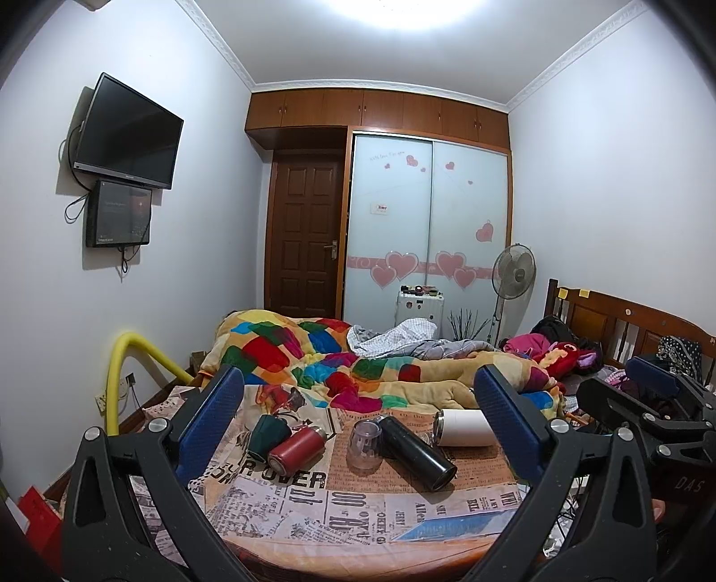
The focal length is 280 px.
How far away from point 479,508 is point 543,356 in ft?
3.58

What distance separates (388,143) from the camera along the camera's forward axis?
222.8cm

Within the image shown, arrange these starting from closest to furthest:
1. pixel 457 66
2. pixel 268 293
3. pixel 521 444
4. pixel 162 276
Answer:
pixel 521 444 < pixel 162 276 < pixel 457 66 < pixel 268 293

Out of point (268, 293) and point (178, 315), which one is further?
point (268, 293)

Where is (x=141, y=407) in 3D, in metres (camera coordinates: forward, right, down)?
(1.084, -1.234, 0.674)

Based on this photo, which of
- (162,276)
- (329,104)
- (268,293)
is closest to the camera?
(162,276)

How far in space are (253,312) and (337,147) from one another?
2.24 m

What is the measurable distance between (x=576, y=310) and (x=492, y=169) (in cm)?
156.5

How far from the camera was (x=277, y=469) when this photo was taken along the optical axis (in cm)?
40.7

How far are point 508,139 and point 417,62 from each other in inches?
46.08

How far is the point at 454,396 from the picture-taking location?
2.683ft

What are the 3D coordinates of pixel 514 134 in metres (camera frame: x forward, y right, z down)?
(2.026, 1.494, -1.475)

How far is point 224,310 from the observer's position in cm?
227.2

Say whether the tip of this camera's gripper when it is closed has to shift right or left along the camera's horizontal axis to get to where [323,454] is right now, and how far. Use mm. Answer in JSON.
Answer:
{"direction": "left", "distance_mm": 72}

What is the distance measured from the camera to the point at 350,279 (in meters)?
2.42

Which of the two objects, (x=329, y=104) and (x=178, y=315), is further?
(x=329, y=104)

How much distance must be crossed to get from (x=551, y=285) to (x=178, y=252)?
250.0cm

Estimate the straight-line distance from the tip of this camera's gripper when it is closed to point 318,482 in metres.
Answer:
0.43

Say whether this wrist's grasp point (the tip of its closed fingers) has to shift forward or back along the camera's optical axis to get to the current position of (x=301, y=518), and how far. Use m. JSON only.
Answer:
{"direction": "forward", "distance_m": 0.191}

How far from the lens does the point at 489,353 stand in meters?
0.91

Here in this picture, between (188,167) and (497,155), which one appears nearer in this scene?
(188,167)

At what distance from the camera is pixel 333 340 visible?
1.26 meters

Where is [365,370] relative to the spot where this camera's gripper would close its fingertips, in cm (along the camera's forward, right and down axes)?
(89.1, 2.4, 27.7)

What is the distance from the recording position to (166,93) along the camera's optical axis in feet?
3.27

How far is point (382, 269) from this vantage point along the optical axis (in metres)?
2.40

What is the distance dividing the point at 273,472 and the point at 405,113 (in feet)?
8.71

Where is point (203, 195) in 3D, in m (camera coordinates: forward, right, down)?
(1.740, -1.161, -0.695)
